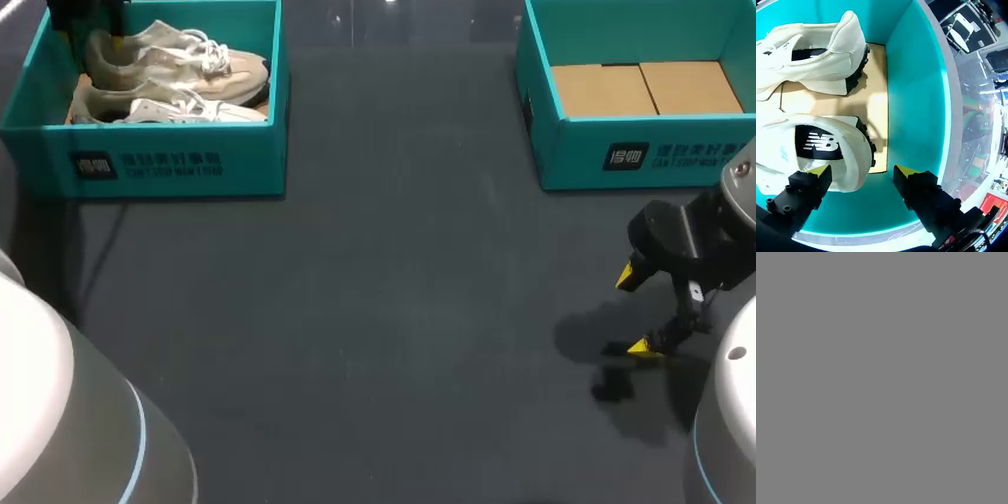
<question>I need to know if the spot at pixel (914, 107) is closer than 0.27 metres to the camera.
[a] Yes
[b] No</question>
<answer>a</answer>
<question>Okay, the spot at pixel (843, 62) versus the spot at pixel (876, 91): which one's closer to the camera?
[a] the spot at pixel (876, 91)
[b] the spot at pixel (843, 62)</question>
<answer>b</answer>
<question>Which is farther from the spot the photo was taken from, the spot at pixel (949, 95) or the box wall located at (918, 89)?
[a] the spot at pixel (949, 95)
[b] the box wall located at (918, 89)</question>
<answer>b</answer>
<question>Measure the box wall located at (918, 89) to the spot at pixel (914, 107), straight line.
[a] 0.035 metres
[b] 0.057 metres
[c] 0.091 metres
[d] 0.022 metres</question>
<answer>d</answer>
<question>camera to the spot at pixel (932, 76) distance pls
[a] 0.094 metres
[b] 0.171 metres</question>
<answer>a</answer>
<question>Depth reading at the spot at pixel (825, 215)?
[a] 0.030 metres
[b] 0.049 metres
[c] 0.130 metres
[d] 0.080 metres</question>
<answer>d</answer>
